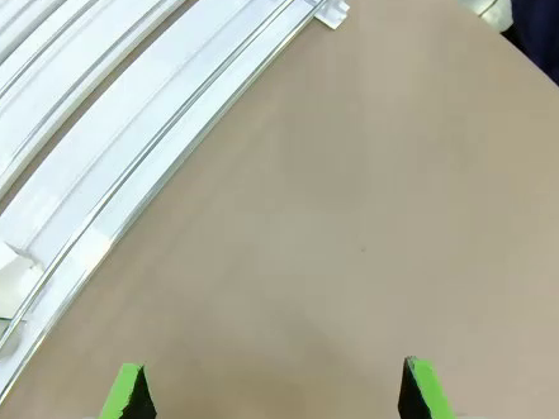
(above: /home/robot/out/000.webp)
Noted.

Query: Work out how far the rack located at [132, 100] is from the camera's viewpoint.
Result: 259 mm.
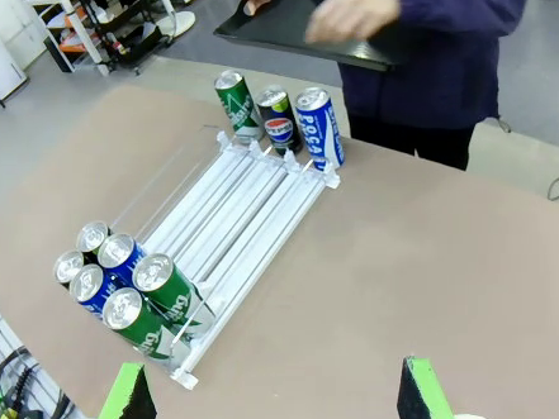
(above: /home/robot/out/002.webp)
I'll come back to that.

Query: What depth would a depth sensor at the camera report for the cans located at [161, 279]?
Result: 496 mm.
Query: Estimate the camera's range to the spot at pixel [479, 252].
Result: 565 mm.
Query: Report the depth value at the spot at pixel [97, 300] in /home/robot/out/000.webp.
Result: 236 mm.
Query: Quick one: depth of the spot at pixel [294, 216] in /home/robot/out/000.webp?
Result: 264 mm.
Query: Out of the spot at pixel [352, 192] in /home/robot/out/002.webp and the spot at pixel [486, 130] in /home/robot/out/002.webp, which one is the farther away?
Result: The spot at pixel [486, 130] in /home/robot/out/002.webp.
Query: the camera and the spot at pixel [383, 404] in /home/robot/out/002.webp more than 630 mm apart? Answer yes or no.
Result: No.
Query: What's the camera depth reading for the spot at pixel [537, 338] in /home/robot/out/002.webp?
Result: 474 mm.
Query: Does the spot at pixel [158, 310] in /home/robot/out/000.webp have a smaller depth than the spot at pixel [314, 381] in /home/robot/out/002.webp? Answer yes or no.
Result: Yes.
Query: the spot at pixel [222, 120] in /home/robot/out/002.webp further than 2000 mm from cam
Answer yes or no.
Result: No.
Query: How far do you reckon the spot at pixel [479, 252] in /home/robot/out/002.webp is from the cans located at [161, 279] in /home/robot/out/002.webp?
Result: 402 mm.
